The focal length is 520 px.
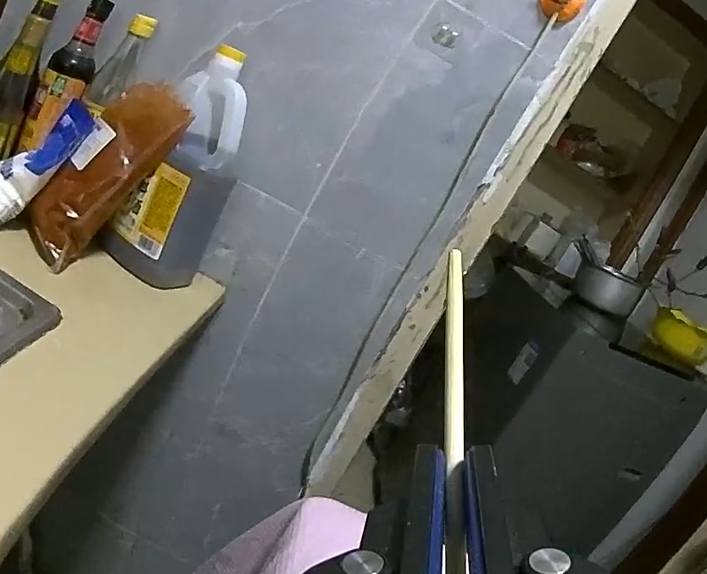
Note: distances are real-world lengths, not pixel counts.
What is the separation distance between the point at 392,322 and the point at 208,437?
303 mm

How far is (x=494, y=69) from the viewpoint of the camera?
54.2 centimetres

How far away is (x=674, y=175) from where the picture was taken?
5.473 feet

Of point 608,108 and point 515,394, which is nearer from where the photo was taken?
point 515,394

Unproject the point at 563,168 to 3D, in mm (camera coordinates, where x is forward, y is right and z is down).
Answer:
(1843, 781, -465)

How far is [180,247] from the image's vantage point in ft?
1.730

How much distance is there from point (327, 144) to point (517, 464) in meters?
0.839

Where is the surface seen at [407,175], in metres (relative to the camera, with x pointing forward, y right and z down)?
(0.582, 0.058, -0.126)

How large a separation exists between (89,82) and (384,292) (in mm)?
448

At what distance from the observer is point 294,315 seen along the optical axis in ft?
2.076

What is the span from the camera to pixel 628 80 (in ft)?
5.492

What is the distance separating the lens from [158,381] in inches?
26.14

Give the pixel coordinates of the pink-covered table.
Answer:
[325, 543]

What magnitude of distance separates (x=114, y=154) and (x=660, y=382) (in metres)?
1.141

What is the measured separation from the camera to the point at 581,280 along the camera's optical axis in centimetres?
133.1

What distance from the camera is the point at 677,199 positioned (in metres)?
1.654

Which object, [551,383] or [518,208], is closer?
[551,383]

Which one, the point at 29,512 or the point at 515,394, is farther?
the point at 515,394

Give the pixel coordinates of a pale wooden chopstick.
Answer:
[453, 365]
